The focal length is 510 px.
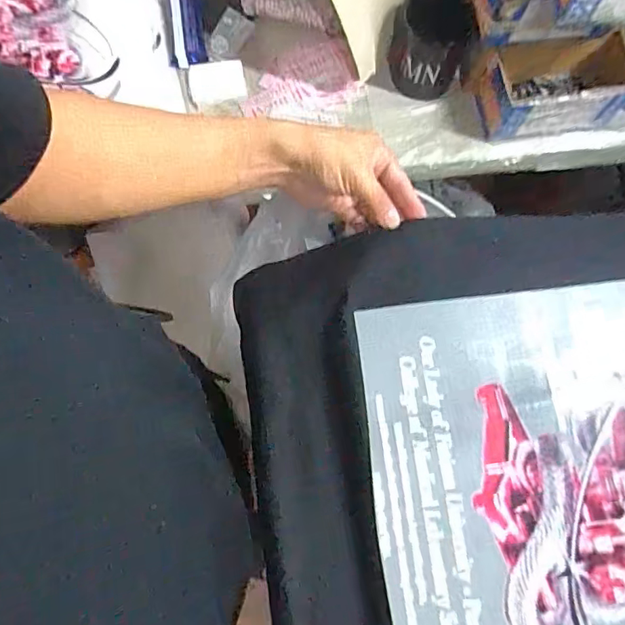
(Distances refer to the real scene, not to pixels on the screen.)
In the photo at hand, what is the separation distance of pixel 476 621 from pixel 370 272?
285 mm

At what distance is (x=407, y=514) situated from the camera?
0.405 meters

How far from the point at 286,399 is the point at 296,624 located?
6.97 inches

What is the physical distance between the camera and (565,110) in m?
0.599

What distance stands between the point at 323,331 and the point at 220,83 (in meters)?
0.433

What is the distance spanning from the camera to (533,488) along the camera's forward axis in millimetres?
414

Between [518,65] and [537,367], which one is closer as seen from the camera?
[537,367]

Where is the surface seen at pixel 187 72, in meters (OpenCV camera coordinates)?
(-0.167, -0.322, 0.683)

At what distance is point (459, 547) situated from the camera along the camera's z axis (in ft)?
1.317

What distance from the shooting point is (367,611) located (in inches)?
15.72

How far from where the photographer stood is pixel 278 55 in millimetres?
676

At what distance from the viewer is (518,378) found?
43.6 cm

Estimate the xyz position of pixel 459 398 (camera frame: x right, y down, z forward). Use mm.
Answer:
(124, 73, 432)

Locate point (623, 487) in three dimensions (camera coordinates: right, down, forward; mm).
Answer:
(253, 142, 414)

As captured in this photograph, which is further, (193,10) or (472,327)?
(193,10)

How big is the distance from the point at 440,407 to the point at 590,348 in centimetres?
14.5

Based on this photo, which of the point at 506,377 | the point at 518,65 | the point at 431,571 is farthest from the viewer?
the point at 518,65

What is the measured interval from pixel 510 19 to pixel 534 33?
4.0 cm

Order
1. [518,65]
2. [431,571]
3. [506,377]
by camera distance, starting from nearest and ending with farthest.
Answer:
[431,571] < [506,377] < [518,65]

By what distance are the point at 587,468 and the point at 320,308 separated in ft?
0.838

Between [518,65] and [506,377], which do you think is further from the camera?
[518,65]

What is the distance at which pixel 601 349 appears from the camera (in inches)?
17.55

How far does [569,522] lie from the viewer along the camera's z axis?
16.00 inches
